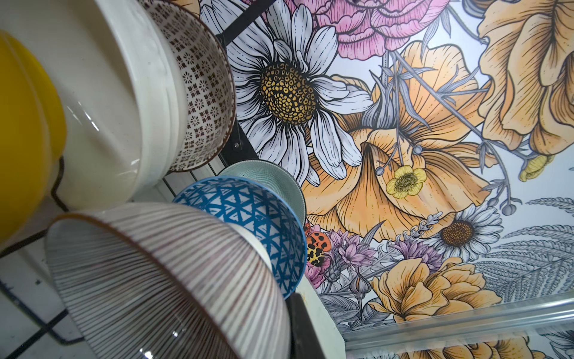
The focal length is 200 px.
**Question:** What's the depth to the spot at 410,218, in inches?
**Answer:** 15.1 in

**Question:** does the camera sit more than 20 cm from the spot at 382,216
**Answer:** yes

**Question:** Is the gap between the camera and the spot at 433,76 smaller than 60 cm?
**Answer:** yes

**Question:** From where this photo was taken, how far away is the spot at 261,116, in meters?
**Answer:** 0.361 m

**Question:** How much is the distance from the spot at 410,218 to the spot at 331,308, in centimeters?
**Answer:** 29.2 cm

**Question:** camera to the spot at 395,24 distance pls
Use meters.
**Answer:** 0.282 m

